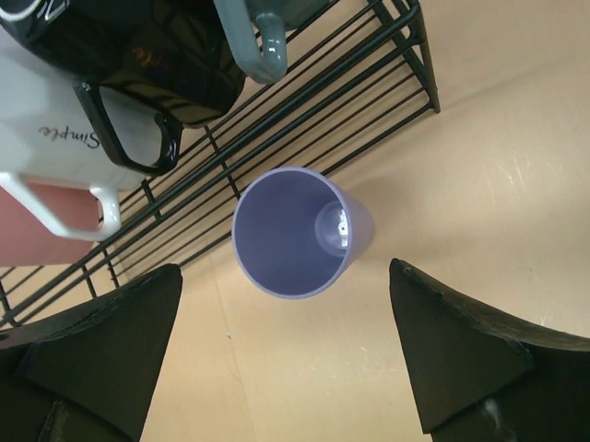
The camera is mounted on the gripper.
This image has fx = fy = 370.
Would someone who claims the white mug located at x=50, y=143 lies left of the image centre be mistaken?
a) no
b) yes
a)

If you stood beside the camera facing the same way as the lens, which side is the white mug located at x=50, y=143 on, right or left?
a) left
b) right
a)

